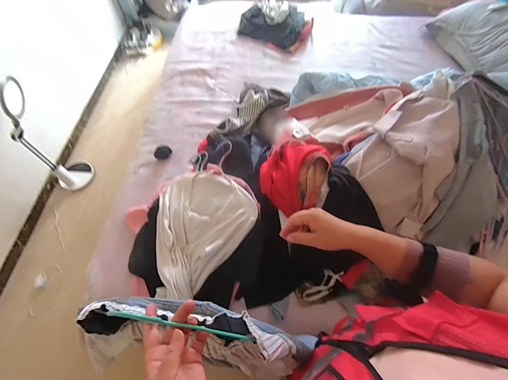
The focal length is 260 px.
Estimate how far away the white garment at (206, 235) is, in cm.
89.0
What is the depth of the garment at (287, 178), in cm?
81.3
